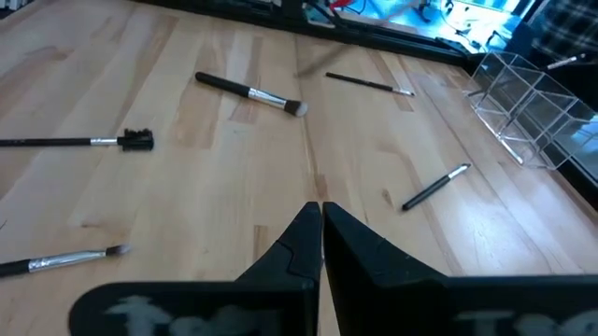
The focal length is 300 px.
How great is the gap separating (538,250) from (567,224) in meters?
0.074

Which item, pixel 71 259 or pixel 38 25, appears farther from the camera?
pixel 38 25

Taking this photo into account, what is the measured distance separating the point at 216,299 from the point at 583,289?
0.042 metres

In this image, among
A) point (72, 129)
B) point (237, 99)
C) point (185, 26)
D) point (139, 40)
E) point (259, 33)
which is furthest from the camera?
point (259, 33)

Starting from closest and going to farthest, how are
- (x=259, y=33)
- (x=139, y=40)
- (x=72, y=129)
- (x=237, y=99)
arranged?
(x=72, y=129), (x=237, y=99), (x=139, y=40), (x=259, y=33)

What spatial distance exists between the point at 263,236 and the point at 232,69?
0.832 feet

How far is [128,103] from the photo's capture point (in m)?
0.310

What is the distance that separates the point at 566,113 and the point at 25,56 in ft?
2.052

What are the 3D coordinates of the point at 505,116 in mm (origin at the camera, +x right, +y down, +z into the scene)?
(300, -71, 435)

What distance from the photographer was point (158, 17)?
467 mm

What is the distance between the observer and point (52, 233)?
0.201m

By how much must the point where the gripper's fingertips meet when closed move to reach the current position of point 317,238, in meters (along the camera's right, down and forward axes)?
(-0.006, 0.000, -0.033)

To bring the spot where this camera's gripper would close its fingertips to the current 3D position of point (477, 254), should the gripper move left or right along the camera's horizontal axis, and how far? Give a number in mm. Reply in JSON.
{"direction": "right", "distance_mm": 152}

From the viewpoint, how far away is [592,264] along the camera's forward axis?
0.292m

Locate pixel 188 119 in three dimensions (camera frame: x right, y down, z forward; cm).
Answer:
(-11.2, -4.8, 31.3)

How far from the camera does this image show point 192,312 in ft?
0.111

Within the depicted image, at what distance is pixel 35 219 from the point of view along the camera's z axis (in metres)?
0.205

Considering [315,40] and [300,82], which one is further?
[315,40]

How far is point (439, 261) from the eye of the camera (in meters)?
0.255

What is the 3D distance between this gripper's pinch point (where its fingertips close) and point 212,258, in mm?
135

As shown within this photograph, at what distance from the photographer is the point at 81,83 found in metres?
0.316

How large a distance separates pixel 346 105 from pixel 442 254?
216 mm

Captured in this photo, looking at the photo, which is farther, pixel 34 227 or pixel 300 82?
pixel 300 82

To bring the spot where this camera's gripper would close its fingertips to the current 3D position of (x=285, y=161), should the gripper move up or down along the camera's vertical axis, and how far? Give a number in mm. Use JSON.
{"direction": "up", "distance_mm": 23}

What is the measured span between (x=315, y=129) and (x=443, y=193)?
0.154m

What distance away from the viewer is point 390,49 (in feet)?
1.872

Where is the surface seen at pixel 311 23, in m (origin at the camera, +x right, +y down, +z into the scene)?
(0.026, -0.249, 0.533)
